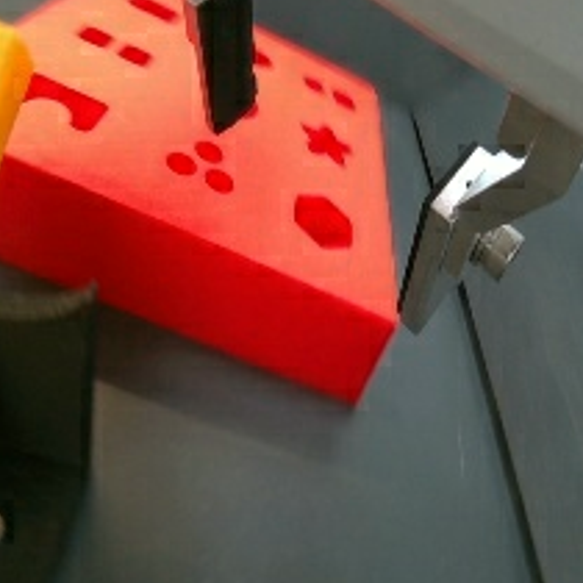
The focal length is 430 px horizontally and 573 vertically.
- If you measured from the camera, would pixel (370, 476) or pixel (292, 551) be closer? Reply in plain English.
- Weighing pixel (370, 476) against pixel (292, 551) for camera distance, the nearer is pixel (292, 551).
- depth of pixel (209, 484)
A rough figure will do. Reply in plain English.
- Pixel (209, 484) sits 19 centimeters from the camera.
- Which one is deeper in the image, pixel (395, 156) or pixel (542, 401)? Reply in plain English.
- As for pixel (542, 401) and pixel (395, 156), the farther away is pixel (395, 156).
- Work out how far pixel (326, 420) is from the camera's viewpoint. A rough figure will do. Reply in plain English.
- In this image, the depth of pixel (326, 420) is roughly 22 centimeters.
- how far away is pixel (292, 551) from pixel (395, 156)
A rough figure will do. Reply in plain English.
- As the crow flies, pixel (395, 156) to pixel (292, 551) is 33 centimeters.
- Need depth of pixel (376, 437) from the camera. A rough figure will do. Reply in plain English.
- Measured from the camera, pixel (376, 437) is 23 centimeters away.
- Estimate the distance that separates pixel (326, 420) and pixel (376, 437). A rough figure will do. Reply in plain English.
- Pixel (376, 437) lies at a distance from pixel (326, 420) of about 3 centimeters.
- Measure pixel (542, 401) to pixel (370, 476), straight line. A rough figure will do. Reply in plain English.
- The 3D distance between pixel (542, 401) and pixel (370, 476) comes to 11 centimeters.
